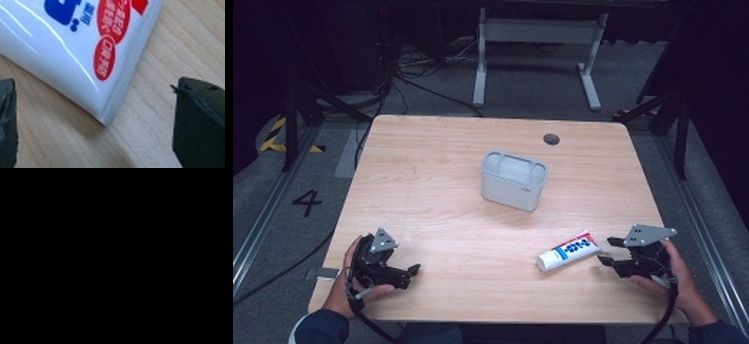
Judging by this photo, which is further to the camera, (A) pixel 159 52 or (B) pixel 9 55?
(A) pixel 159 52

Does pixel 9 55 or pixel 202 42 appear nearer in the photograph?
pixel 9 55

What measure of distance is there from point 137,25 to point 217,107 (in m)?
0.058

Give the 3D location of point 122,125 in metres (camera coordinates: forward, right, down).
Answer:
(0.133, 0.003, 0.015)

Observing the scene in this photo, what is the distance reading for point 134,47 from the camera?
0.439 feet

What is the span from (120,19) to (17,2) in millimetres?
37

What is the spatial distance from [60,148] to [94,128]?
0.046ft

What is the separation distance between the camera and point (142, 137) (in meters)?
0.133

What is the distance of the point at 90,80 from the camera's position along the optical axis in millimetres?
120

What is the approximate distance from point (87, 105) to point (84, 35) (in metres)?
0.024

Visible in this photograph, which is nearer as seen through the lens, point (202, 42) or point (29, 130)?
point (29, 130)

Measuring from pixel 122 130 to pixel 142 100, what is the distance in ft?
0.048

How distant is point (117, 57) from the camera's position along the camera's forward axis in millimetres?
127

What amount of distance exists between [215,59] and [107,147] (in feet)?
0.198

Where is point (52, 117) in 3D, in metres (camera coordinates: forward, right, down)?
(0.128, -0.022, 0.012)

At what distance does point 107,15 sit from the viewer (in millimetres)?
129

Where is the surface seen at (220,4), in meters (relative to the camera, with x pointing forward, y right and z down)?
(0.167, 0.047, -0.036)

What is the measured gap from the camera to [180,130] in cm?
9.9

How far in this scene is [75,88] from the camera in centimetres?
12.0

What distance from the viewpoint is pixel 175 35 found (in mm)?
155

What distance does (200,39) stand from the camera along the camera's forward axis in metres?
0.157
